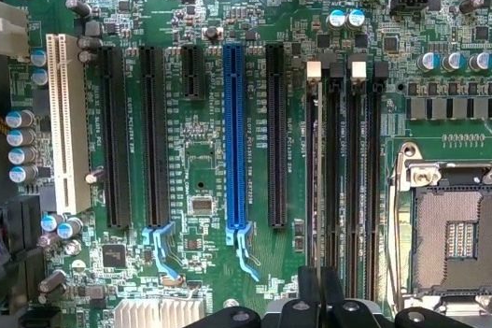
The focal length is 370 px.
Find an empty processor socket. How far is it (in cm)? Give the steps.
Location: (461, 235)
Edge pixels: (460, 293), (462, 187)
Apparent size = √((462 − 460)² + (293 − 187)²) = 106 px
True size ≈ 5.7 cm
Distance from the camera = focal length × true size / apparent size = 370 × 5.7 / 106 = 19.9 cm
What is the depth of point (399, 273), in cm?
19.2
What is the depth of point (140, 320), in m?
0.190
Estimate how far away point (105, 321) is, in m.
0.197
